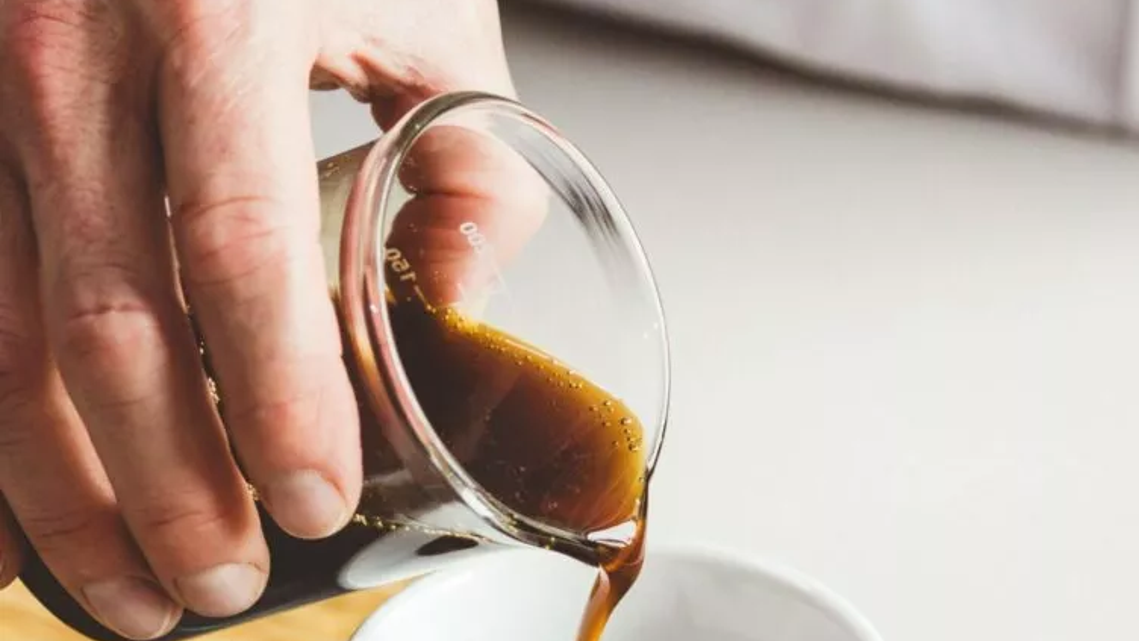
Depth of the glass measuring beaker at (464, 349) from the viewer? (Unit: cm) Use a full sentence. The distance between the lens and the glass measuring beaker at (464, 349) is 40.3 centimetres.
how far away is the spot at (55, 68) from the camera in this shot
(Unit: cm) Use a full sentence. From the viewpoint of this photo, the spot at (55, 68) is 38.0 centimetres away.
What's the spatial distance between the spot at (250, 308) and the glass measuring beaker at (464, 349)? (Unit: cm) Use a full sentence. The glass measuring beaker at (464, 349) lies at a distance from the spot at (250, 308) of about 4.8 centimetres.
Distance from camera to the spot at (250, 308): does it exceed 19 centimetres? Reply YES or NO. YES
